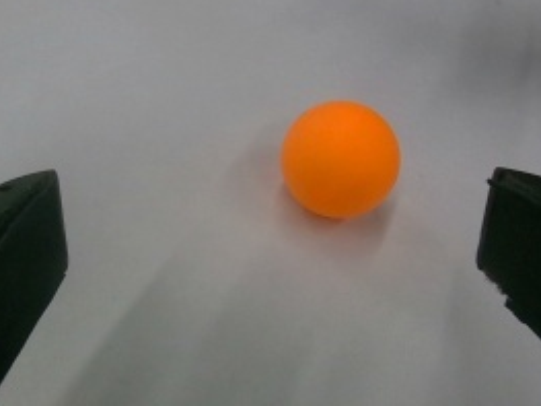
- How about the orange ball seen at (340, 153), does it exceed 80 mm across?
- No.
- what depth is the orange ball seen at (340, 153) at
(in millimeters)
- Depth: 139 mm.
